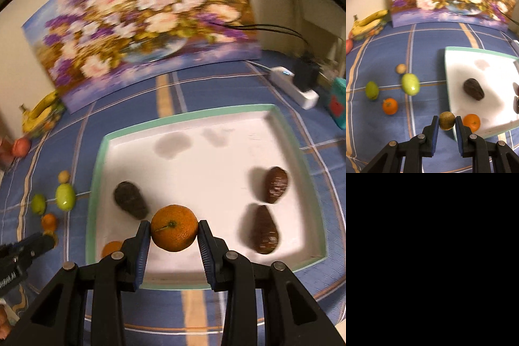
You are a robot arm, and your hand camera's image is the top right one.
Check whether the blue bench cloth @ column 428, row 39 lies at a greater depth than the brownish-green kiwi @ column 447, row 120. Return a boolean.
True
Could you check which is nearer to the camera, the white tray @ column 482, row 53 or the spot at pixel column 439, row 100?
The spot at pixel column 439, row 100.
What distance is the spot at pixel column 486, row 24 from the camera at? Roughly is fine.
Approximately 34cm.
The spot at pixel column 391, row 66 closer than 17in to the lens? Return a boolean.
True
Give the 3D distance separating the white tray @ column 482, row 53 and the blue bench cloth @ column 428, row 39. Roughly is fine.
Approximately 18cm.
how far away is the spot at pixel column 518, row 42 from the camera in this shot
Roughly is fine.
Approximately 28cm.
